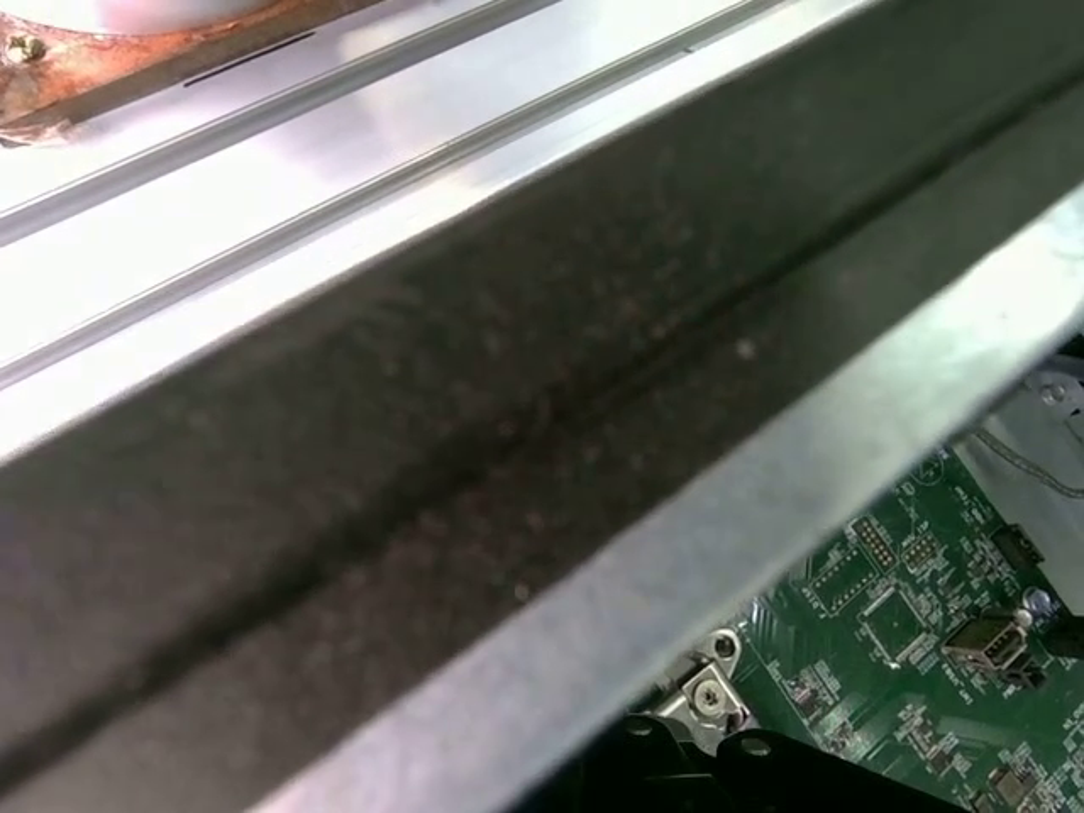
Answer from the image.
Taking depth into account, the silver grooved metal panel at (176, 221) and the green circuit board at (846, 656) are 22.7 centimeters apart.
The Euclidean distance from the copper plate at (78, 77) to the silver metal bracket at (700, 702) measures 24.2 centimeters.
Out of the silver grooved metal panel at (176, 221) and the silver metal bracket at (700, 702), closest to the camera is the silver metal bracket.
